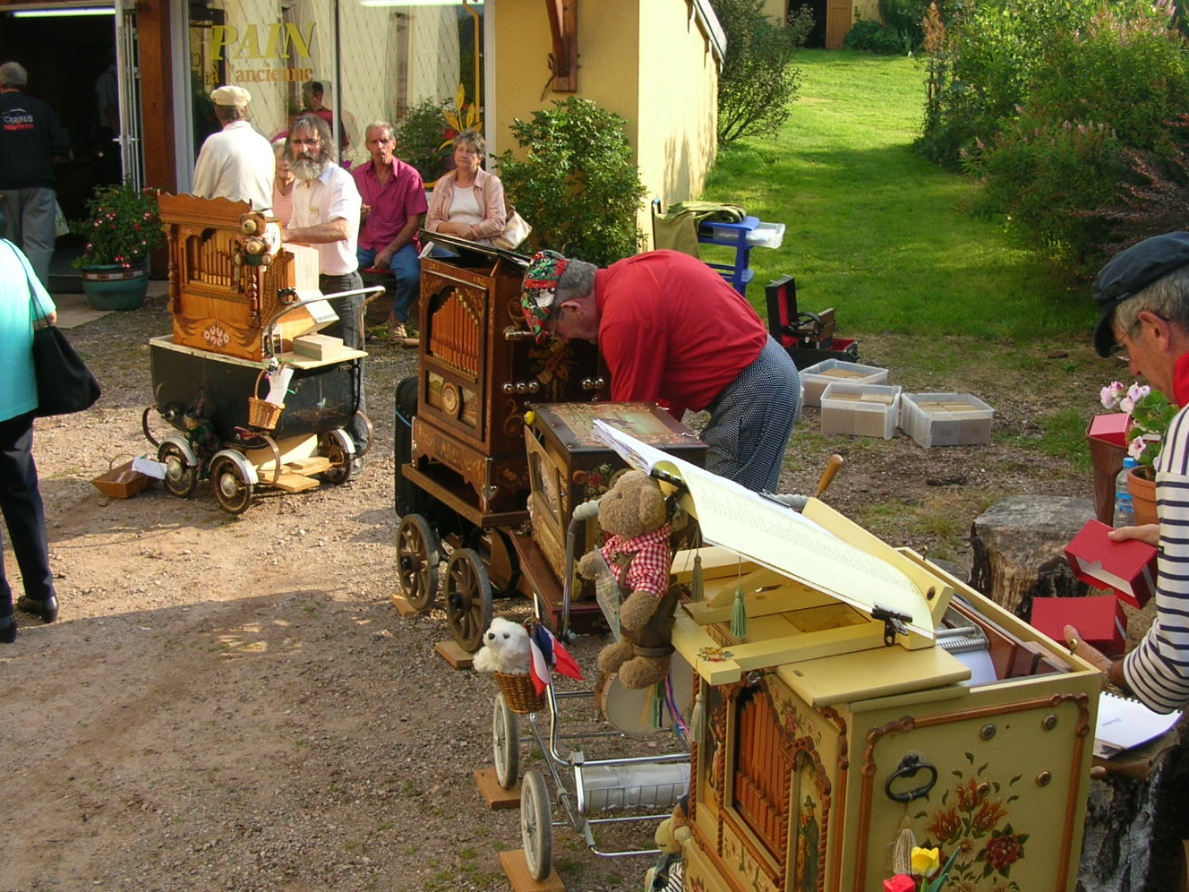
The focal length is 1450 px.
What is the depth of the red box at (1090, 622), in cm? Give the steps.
Edge pixels: (1030, 623), (1127, 623)
Actual size: about 14.6 cm
Apparent size = 1127 - 1030 = 97 px
Distance = focal length * actual size / apparent size = 1450 * 14.6 / 97 = 218.2 cm
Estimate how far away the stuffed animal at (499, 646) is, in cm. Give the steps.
Edge pixels: (473, 655), (532, 655)
Actual size: about 13.8 cm
Apparent size = 532 - 473 = 59 px
Distance = focal length * actual size / apparent size = 1450 * 13.8 / 59 = 339.2 cm
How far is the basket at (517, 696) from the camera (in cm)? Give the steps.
Edge pixels: (494, 672), (544, 709)
Actual size: about 14.6 cm
Apparent size = sqrt((544 - 494)^2 + (709 - 672)^2) = 62 px
Distance = focal length * actual size / apparent size = 1450 * 14.6 / 62 = 341.5 cm
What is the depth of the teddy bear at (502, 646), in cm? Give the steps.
Edge pixels: (473, 656), (531, 656)
Actual size: about 13.8 cm
Apparent size = 531 - 473 = 58 px
Distance = focal length * actual size / apparent size = 1450 * 13.8 / 58 = 345.0 cm
